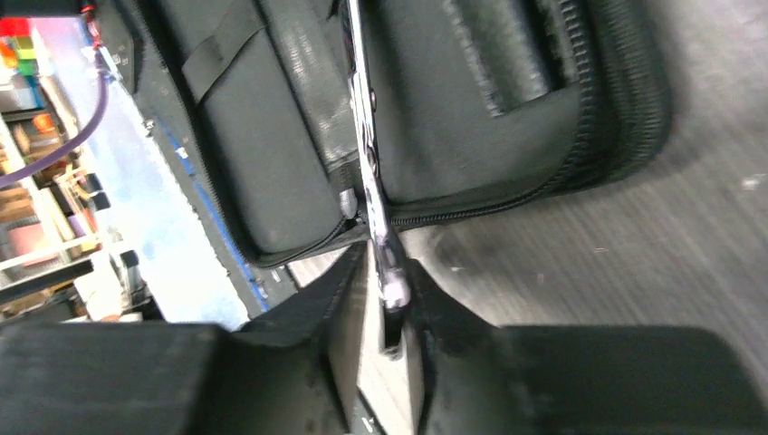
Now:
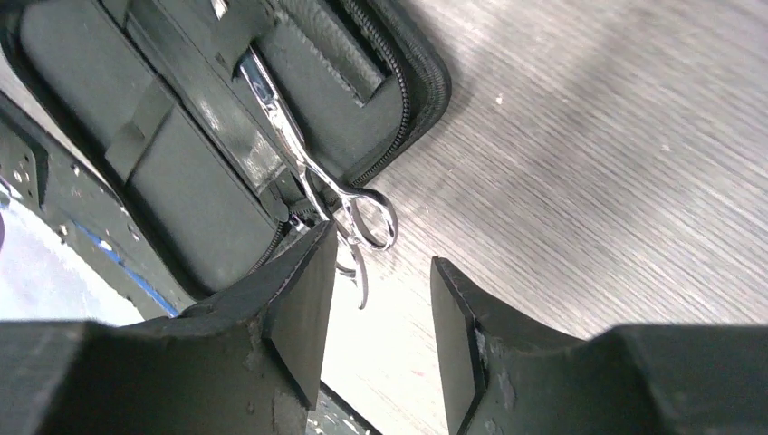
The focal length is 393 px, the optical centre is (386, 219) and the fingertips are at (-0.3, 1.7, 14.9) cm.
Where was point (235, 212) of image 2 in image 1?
[299, 178]
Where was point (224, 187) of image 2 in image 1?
[294, 145]
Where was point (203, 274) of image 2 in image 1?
[255, 230]
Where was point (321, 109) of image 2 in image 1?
[438, 94]
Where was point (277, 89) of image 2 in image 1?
[370, 53]
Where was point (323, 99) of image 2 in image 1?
[443, 83]
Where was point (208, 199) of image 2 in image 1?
[275, 153]
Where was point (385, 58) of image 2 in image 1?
[564, 56]
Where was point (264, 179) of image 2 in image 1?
[339, 157]
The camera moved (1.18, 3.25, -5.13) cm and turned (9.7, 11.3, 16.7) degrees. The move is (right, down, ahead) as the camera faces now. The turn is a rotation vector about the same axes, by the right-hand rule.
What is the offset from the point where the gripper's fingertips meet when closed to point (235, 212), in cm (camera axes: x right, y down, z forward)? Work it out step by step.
In image 1: (299, 178)
Lens distortion: small
Corrected for the turn = (299, 178) rotated by (-9.7, -11.3, -16.7) degrees = (215, 284)
Shift in y = 284 - 212 = 72 px
Pixels from centre = 284 - 219 = 65 px
Depth = (focal length * move down - pixels from centre * move ahead) / shift = (393 * 3.25 - 65 * (-5.13)) / 72 = (1277.25 - (-333.45)) / 72 = 1610.7 / 72 = 22.4 cm
Right of the camera = (x - centre x) * depth / focal length = (235 - 386) * 22.4 / 393 = -8.6 cm
Down from the camera = (y - centre y) * depth / focal length = (212 - 219) * 22.4 / 393 = -0.4 cm
From the fingertips = (right, down, depth) - fingertips = (-8.6, -0.4, 22.4) - (-0.3, 1.7, 14.9) = (-8.3, -2.1, 7.5) cm
Between the fingers? no
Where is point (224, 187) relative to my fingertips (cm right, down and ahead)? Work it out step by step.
In image 1: (294, 145)
Lens distortion: small
Corrected for the turn = (294, 145) rotated by (-9.7, -11.3, -16.7) degrees = (201, 252)
Shift in y = 252 - 187 = 65 px
Pixels from centre = 252 - 219 = 33 px
Depth = (focal length * move down - pixels from centre * move ahead) / shift = (393 * 3.25 - 33 * (-5.13)) / 65 = (1277.25 - (-169.29)) / 65 = 1446.54 / 65 = 22.3 cm
Right of the camera = (x - centre x) * depth / focal length = (224 - 386) * 22.3 / 393 = -9.2 cm
Down from the camera = (y - centre y) * depth / focal length = (187 - 219) * 22.3 / 393 = -1.8 cm
From the fingertips = (right, down, depth) - fingertips = (-9.2, -1.8, 22.3) - (-0.3, 1.7, 14.9) = (-8.9, -3.5, 7.4) cm
Between the fingers? no
